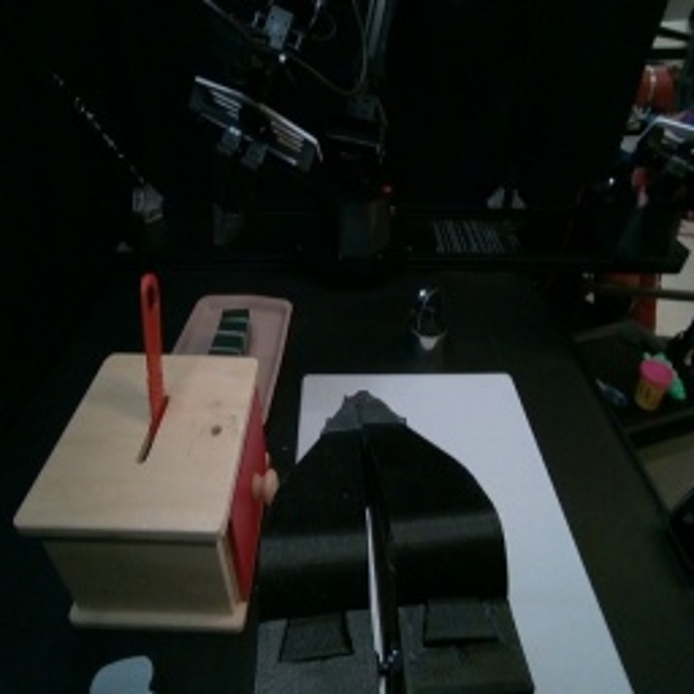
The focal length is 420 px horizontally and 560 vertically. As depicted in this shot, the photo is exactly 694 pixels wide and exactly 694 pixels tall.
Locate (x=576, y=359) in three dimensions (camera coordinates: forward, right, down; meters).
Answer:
(0.543, 0.299, 0.005)

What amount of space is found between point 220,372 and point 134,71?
1.935 ft

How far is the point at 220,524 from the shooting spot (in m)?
0.28

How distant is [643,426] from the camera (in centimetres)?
68.1

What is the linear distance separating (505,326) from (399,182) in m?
0.32

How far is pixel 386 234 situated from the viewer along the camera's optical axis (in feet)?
2.20

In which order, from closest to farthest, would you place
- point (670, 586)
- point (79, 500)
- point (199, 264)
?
point (79, 500)
point (670, 586)
point (199, 264)

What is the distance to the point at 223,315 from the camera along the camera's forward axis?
0.56 m

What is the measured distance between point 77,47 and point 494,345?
0.70m

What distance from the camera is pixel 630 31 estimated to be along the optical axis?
67.5 cm

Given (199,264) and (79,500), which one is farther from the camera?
(199,264)

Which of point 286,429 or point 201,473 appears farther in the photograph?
point 286,429

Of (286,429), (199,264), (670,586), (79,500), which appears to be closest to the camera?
(79,500)

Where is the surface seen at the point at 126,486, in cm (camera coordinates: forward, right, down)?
(29.3, -15.7, 7.0)

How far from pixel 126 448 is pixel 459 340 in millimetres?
412

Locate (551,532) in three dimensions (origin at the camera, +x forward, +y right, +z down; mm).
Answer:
(384, 189, 124)

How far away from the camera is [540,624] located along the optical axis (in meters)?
0.33

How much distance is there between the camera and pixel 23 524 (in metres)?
0.27

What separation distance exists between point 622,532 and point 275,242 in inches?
23.40

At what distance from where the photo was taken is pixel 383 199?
25.31 inches

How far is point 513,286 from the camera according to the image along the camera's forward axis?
2.143ft

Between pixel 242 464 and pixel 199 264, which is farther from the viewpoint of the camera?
pixel 199 264

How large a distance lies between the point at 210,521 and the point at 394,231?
1.804 feet
